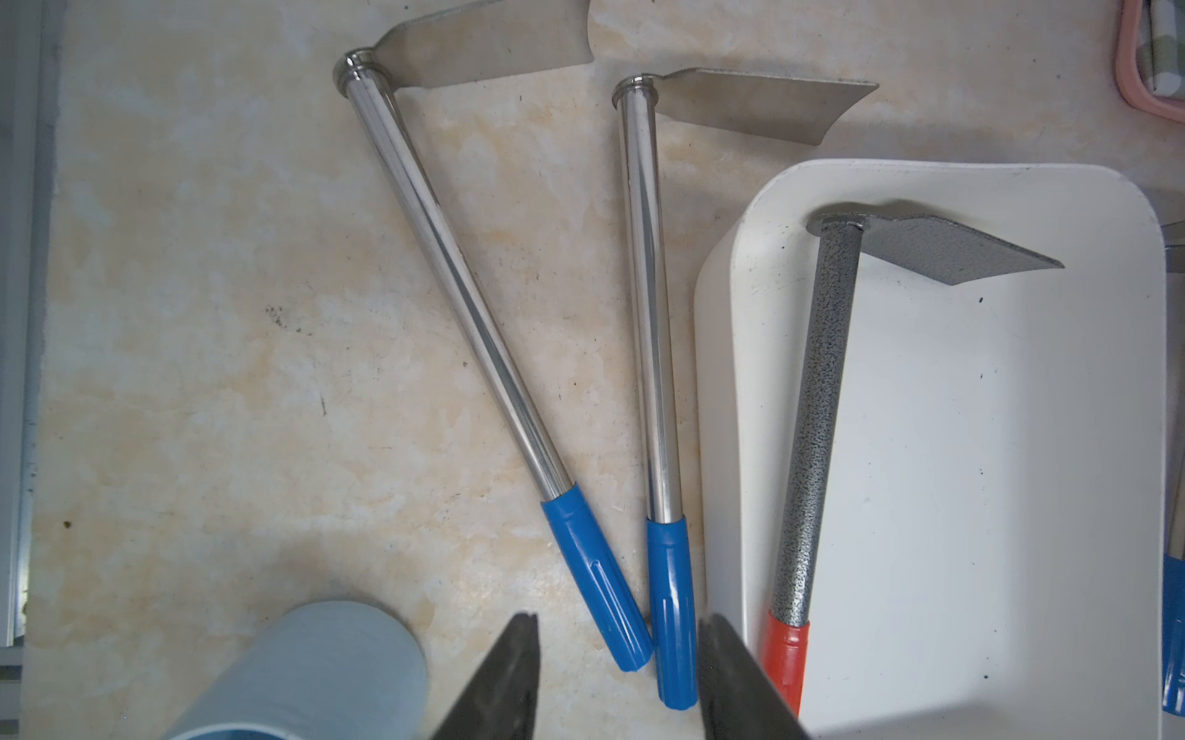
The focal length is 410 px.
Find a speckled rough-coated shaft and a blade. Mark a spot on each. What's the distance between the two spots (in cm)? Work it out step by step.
Speckled rough-coated shaft: pixel (841, 237), depth: about 22.1 cm
Blade: pixel (487, 39), depth: about 21.9 cm
Difference across the image: about 21.2 cm
Depth difference = 22.1 - 21.9 = 0.2 cm
Straight-line distance = sqrt(difference across the image^2 + depth difference^2) = sqrt(21.2^2 + 0.2^2) = 21.2 cm
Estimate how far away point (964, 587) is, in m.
0.30
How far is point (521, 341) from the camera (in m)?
0.25
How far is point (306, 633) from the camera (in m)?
0.21
